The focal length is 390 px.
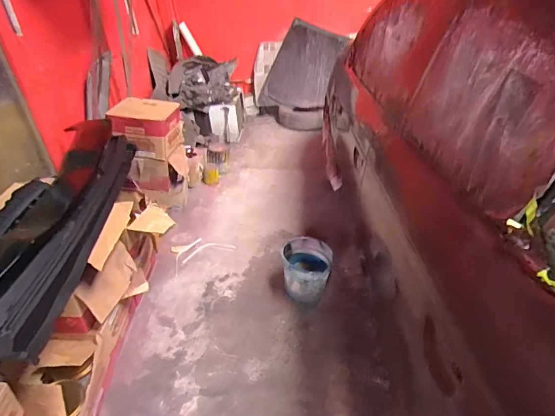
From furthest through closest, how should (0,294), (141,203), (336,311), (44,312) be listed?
(336,311), (141,203), (44,312), (0,294)

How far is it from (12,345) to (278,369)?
1021 mm

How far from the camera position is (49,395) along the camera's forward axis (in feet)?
3.93

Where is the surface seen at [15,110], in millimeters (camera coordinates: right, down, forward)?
(-864, -321, 1289)

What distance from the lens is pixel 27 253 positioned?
3.529 ft

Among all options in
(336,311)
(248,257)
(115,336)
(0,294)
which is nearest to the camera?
(0,294)

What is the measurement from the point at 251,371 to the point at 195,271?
0.65m

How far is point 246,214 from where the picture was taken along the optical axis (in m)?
2.37

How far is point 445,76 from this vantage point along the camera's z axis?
2.990ft

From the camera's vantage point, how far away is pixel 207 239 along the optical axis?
223.7cm

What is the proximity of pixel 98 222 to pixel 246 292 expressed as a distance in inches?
34.81

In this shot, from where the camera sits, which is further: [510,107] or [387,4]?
[387,4]

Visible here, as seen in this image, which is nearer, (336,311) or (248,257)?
(336,311)

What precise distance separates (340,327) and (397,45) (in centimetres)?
126.3

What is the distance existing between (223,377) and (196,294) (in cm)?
47.8

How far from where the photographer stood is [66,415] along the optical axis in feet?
4.02

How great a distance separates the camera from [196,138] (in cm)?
277.0

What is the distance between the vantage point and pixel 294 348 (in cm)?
174.3

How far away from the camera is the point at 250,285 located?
201.9 cm

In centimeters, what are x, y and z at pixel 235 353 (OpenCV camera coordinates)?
(-18.5, 63.5, 171.5)

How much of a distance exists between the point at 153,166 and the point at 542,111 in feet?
5.90

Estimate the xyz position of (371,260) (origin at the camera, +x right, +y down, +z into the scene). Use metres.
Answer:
(0.339, 0.191, 1.426)

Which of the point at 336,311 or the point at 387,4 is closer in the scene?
the point at 387,4
